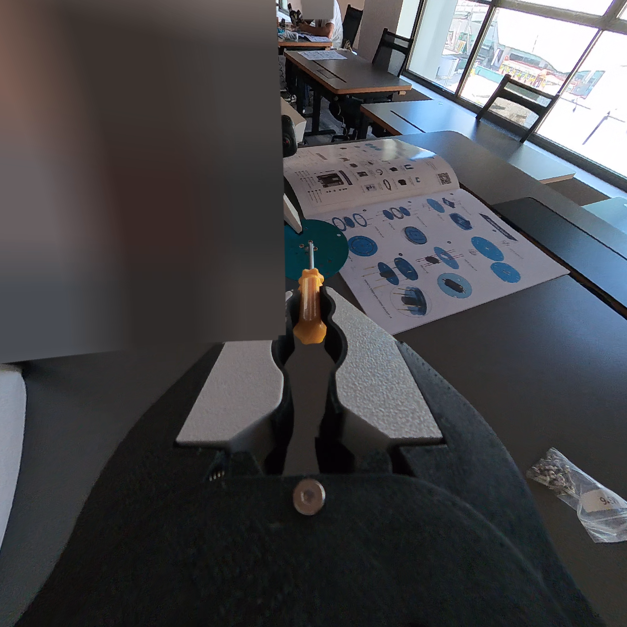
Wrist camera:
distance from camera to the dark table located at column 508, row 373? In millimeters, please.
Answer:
The depth is 249 millimeters.
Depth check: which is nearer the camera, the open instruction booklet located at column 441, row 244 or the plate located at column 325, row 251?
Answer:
The plate, I think.
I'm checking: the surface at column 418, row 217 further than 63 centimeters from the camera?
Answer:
no
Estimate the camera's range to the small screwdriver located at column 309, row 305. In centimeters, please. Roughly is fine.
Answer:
Approximately 13 centimeters.
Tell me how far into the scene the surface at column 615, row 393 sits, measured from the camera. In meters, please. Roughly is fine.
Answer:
That's 0.24 meters.
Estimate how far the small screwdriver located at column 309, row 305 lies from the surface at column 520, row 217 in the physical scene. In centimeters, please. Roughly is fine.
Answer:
Around 45 centimeters.
